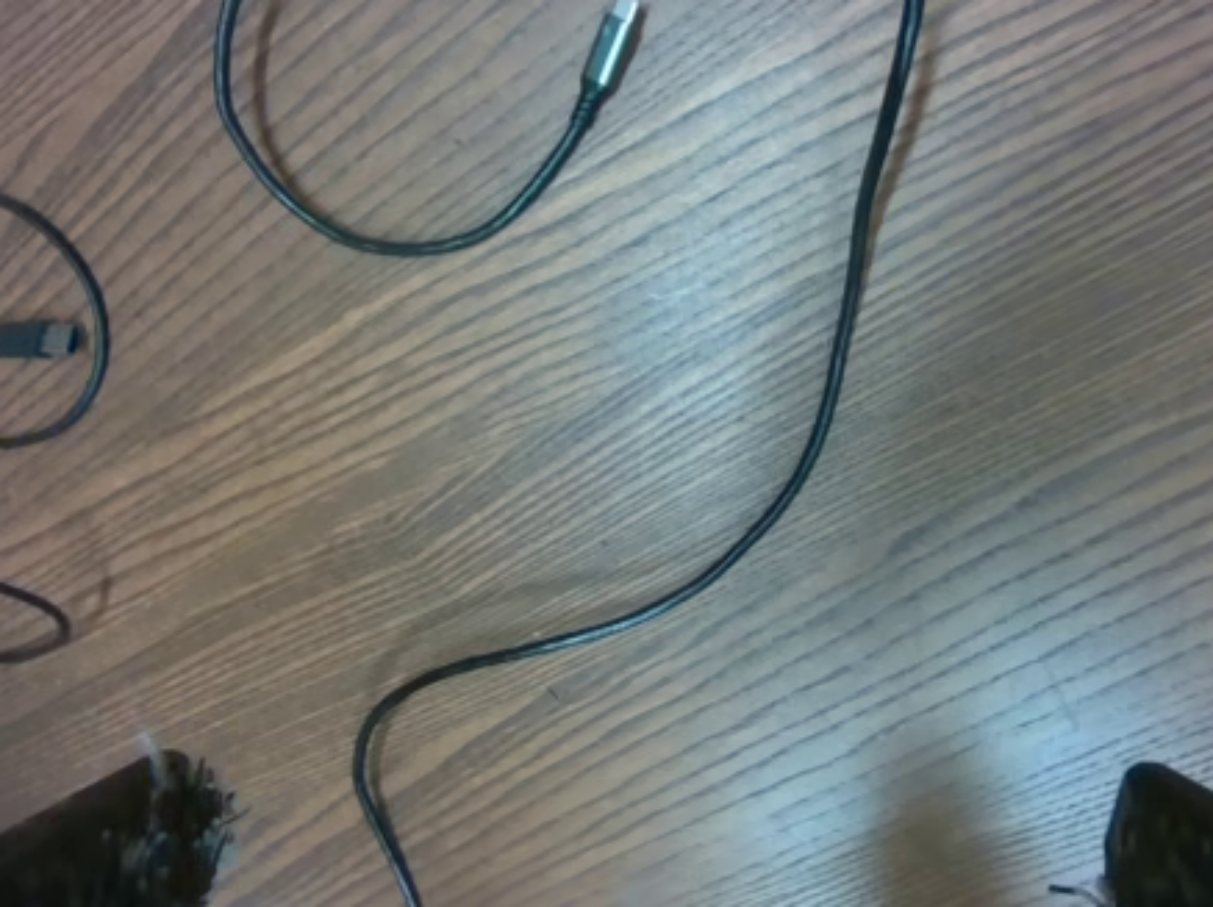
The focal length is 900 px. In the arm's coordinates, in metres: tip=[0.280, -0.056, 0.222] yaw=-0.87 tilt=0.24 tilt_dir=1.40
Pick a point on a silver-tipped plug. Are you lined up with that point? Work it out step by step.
Silver-tipped plug: at (612, 51)
Spot straight below the gripper: (782, 417)
Gap right in the image ≈ -0.058 m
Gap up in the image ≈ 0.120 m
Image right, in the arm's axes = (cos(yaw), sin(yaw)) = (cos(-0.87), sin(-0.87)) = (0.645, -0.764)
Image up, in the arm's axes = (-sin(yaw), cos(yaw)) = (0.764, 0.645)
Move = gap right × image right + gap up × image up = -0.058 × (0.645, -0.764) + 0.120 × (0.764, 0.645) = (0.054, 0.122) m
Target = tip + move = (0.280, -0.056) + (0.054, 0.122) = (0.334, 0.066) m
Distance to move = √(0.054² + 0.122²) = 0.133 m
Lined up (within 0.02 m)? 0.133 ≥ 0.02, so no
